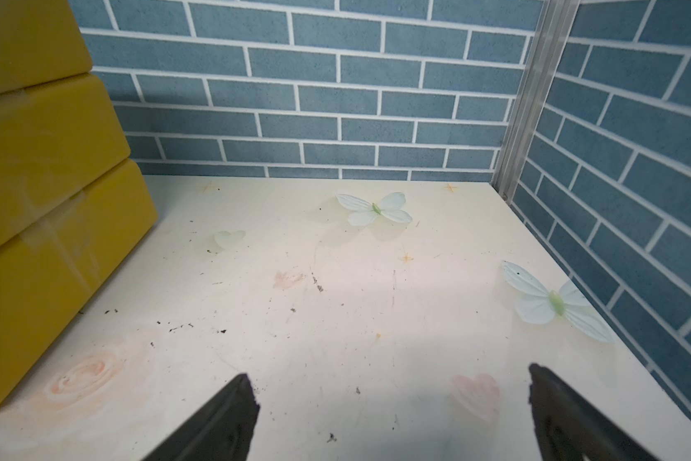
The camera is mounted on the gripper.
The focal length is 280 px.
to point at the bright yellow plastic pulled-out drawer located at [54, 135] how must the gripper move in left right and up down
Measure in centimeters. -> 26 centimetres to the left, 5 centimetres up
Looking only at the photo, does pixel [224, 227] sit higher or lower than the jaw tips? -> higher
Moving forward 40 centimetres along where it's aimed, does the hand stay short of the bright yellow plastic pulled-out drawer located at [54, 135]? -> no
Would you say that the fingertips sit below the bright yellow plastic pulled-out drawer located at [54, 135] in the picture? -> yes
